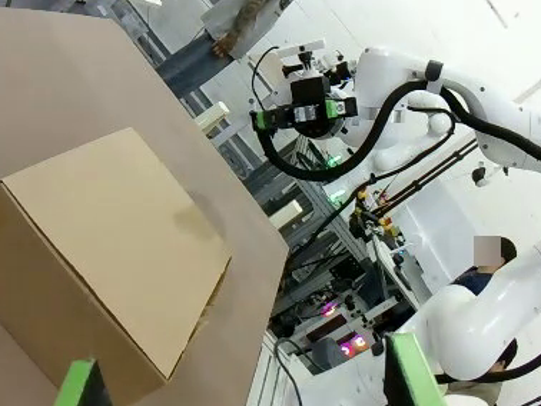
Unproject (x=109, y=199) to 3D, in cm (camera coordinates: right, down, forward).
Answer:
(-13.3, -0.3, 41.6)

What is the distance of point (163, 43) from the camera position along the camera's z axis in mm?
3700

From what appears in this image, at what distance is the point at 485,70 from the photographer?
375.7cm

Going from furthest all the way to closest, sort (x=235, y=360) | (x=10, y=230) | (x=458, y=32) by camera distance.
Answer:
1. (x=458, y=32)
2. (x=235, y=360)
3. (x=10, y=230)

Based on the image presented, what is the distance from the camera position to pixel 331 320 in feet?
8.558

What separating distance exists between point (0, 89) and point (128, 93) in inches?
12.38

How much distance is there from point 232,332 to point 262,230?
0.362 metres

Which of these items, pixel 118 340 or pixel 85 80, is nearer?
pixel 118 340

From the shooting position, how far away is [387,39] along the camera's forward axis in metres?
3.866

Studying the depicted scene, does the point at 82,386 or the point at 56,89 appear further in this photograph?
the point at 56,89

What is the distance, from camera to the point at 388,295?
2660 millimetres

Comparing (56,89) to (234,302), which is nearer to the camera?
(56,89)

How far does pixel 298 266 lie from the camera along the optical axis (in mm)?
2895

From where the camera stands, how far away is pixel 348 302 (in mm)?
2747

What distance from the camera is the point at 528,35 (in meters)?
3.606

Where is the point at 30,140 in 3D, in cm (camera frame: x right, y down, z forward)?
(-25.5, -6.8, 51.1)

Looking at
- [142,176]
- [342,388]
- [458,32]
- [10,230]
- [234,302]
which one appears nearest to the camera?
[10,230]

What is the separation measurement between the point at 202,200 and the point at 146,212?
0.371 metres

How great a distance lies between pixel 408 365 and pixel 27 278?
0.284 m

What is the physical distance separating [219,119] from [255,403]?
0.868 metres

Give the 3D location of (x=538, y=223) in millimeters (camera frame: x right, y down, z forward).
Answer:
(1766, 130, 3098)

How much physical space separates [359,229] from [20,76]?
2.243 m

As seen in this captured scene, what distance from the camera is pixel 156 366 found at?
339mm
